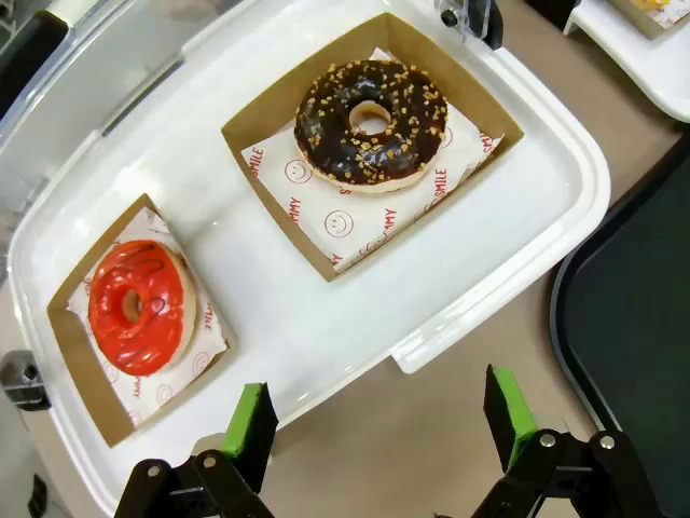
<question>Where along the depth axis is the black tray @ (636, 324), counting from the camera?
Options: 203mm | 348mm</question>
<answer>203mm</answer>
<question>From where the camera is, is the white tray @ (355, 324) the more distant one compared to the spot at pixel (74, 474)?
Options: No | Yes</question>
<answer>No</answer>
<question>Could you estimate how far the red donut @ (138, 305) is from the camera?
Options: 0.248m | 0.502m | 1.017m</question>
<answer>0.248m</answer>
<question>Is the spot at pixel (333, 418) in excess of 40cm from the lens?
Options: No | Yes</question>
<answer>No</answer>
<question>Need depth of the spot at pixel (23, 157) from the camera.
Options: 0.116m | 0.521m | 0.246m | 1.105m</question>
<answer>0.246m</answer>
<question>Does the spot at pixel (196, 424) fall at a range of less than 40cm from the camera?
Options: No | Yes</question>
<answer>Yes</answer>
